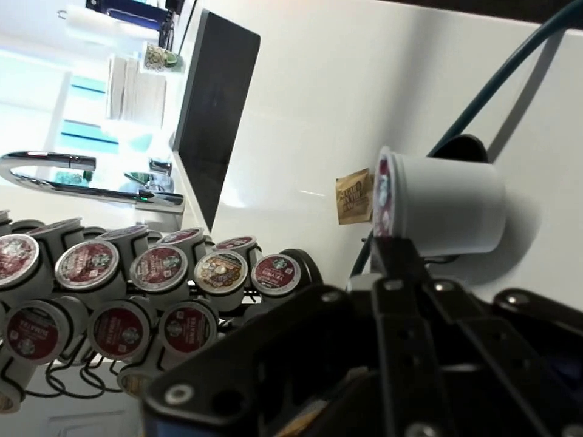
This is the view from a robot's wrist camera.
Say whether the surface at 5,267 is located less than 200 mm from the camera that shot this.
No
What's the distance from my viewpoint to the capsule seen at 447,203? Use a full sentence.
In camera coordinates, the capsule seen at 447,203 has a depth of 174 mm.
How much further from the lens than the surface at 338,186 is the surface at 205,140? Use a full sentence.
The camera's distance to the surface at 205,140 is greater than its distance to the surface at 338,186 by 908 mm.
